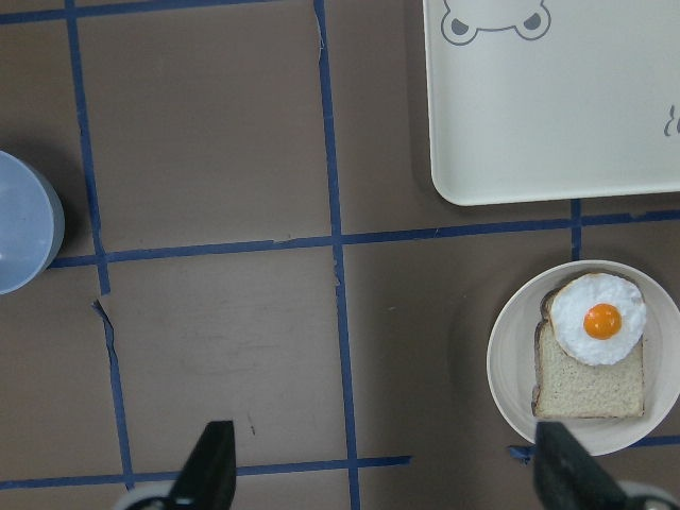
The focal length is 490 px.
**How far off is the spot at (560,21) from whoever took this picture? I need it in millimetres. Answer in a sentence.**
The camera sees the spot at (560,21) at a depth of 476 millimetres.

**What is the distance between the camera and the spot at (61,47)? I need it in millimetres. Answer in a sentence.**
The spot at (61,47) has a depth from the camera of 484 millimetres.

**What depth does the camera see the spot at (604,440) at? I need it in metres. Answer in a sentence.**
The z-distance from the camera to the spot at (604,440) is 0.500 metres.

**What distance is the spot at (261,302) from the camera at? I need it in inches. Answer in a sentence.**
The spot at (261,302) has a depth from the camera of 20.1 inches.

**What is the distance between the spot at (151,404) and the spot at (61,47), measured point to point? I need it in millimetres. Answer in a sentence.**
The spot at (151,404) and the spot at (61,47) sit about 374 millimetres from each other.

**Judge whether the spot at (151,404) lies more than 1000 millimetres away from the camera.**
No.

